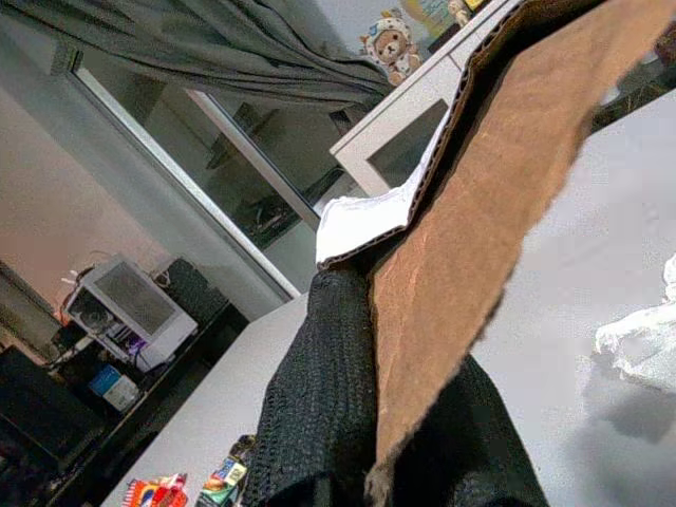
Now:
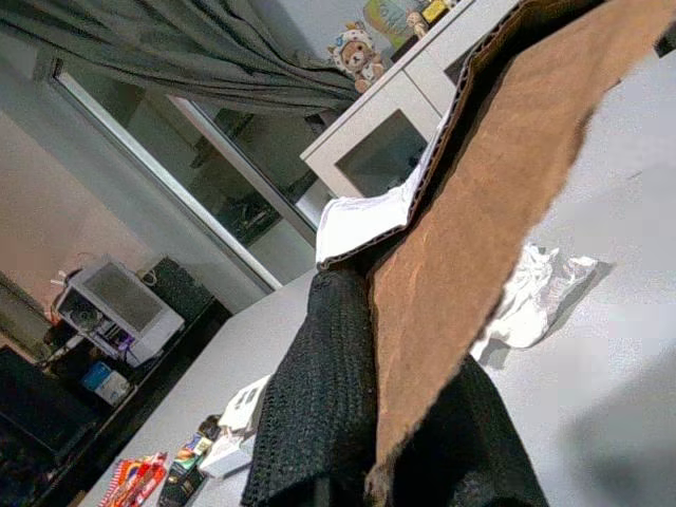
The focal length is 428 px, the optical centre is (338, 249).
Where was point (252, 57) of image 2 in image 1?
[278, 48]
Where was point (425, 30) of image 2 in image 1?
[467, 17]
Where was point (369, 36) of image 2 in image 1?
[405, 24]
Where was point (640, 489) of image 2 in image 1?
out of view
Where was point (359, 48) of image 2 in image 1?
[394, 37]
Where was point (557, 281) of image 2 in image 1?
out of view
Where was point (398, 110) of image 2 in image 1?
[441, 100]
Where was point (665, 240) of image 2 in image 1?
out of view
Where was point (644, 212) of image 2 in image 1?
out of view
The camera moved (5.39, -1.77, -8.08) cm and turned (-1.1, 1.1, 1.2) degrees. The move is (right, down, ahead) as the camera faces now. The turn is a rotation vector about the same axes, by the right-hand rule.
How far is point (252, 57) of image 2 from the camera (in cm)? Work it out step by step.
Same point in image 1: (278, 48)
Lens distortion: small
Corrected for the turn = (278, 48) rotated by (1.1, -1.1, -1.2) degrees = (265, 39)
Parallax in y = 39 − 57 = -18 px
Pixels from centre = 39 − 249 = -210 px
Depth = (focal length × move down − pixels from centre × move ahead) ÷ parallax = (428 × (-1.77) − (-210) × (-8.08)) ÷ (-18) = (-757.56 − 1696.8) ÷ (-18) = -2454.36 ÷ (-18) = 136.4 cm
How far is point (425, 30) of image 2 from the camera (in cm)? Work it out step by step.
Same point in image 1: (467, 17)
Lens distortion: small
Corrected for the turn = (467, 17) rotated by (1.1, -1.1, -1.2) degrees = (454, 5)
Parallax in x = 454 − 425 = 29 px
Pixels from centre = 454 − 338 = 116 px
Depth = (focal length × move right − pixels from centre × move ahead) ÷ parallax = (428 × 5.39 − 116 × (-8.08)) ÷ 29 = (2306.92 − (-937.28)) ÷ 29 = 3244.2 ÷ 29 = 111.9 cm
